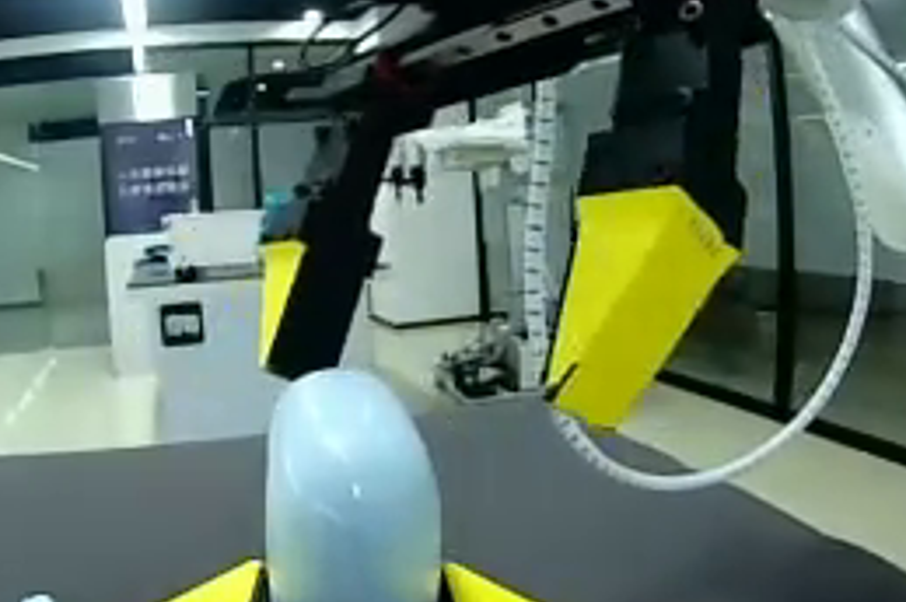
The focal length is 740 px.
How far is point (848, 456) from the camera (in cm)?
203.1
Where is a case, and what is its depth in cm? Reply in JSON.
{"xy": [358, 540], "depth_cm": 9.4}
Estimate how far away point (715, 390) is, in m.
2.919
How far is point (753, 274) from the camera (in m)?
2.807
